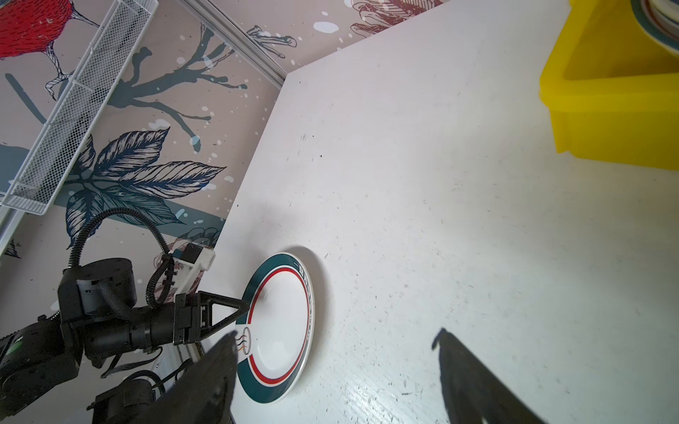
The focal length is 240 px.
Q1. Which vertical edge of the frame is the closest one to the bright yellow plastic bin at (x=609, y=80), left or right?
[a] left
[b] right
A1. [b]

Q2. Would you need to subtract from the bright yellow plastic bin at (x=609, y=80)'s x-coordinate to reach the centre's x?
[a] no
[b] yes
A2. [b]

